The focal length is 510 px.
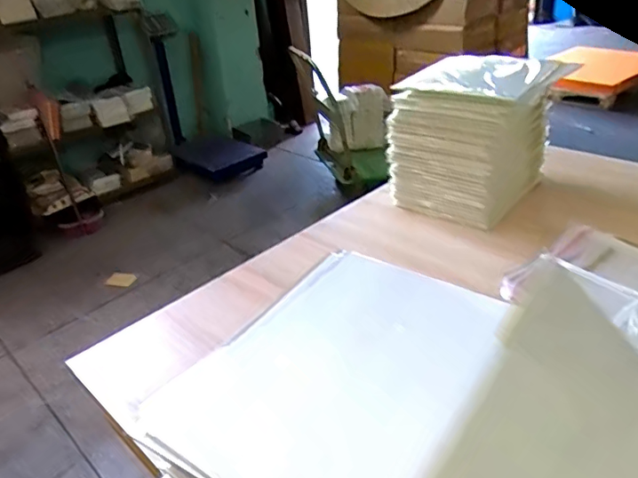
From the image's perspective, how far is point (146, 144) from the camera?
9.168 ft

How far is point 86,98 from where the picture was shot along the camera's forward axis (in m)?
2.402

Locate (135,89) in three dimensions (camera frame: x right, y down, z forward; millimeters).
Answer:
(-963, -785, 2674)

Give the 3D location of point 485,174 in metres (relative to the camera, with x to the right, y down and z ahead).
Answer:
(0.302, -0.117, 0.923)

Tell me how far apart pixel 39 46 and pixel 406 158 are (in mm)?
1779

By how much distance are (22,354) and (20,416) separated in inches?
13.32

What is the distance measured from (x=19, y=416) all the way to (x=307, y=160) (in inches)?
70.05

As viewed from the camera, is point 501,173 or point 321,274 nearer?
point 321,274

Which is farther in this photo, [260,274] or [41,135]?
[41,135]

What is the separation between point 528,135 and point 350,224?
15.13 inches

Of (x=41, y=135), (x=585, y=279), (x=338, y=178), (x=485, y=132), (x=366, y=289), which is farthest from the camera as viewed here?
(x=338, y=178)

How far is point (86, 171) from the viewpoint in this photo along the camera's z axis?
8.733ft

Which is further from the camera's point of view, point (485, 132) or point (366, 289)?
point (485, 132)

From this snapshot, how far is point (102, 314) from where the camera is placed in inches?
82.07

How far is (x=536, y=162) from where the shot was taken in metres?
1.075

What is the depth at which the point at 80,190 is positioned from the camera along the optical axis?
2463 mm

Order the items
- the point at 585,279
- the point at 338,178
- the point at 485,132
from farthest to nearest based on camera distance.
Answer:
the point at 338,178
the point at 485,132
the point at 585,279

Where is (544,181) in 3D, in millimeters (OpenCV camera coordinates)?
(493, -125, 1115)

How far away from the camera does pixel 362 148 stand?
8.825 feet

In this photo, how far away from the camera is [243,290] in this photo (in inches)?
36.94

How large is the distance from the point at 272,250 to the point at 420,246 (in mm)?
288

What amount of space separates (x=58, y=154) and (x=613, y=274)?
8.067ft

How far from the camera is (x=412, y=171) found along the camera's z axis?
1.022 meters
